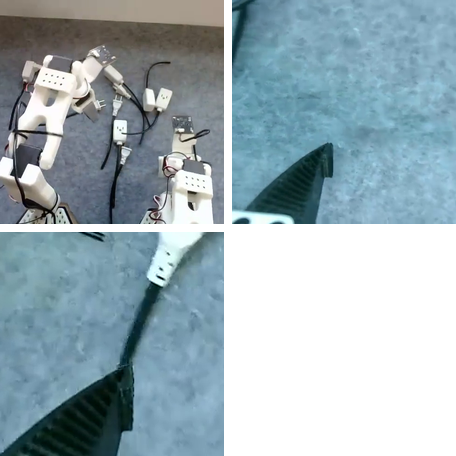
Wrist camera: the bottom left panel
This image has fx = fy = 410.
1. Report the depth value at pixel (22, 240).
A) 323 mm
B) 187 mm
B) 187 mm
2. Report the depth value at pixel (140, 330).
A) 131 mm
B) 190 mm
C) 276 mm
B) 190 mm
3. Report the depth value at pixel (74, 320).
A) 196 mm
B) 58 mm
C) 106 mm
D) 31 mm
A) 196 mm
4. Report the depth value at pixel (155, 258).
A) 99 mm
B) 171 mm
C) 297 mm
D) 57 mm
B) 171 mm
